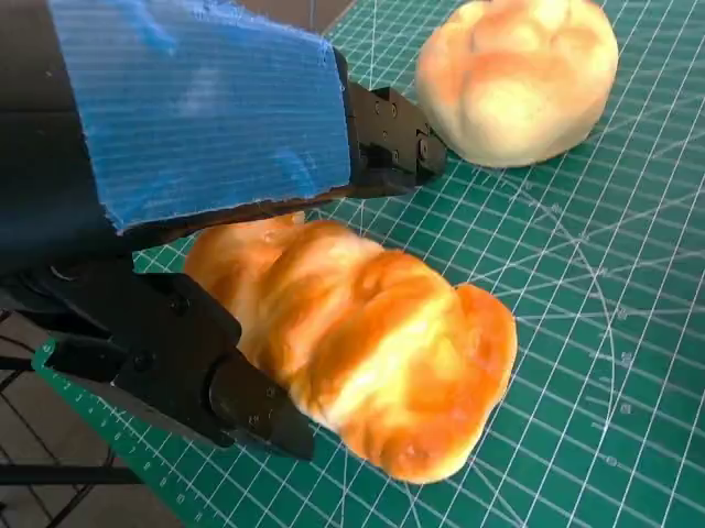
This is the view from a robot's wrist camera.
Check if the point at (312, 367) is closer to camera than the point at (519, 78).
A. Yes
B. No
Answer: A. Yes
Camera distance of the point at (262, 272)?
A. 30.1 centimetres
B. 14.0 centimetres
Answer: B. 14.0 centimetres
What depth would a depth sensor at the camera report for the longer twisted roll at (365, 341)?
A. 6.9 centimetres
B. 12.3 centimetres
C. 3.9 centimetres
D. 21.7 centimetres
Answer: B. 12.3 centimetres
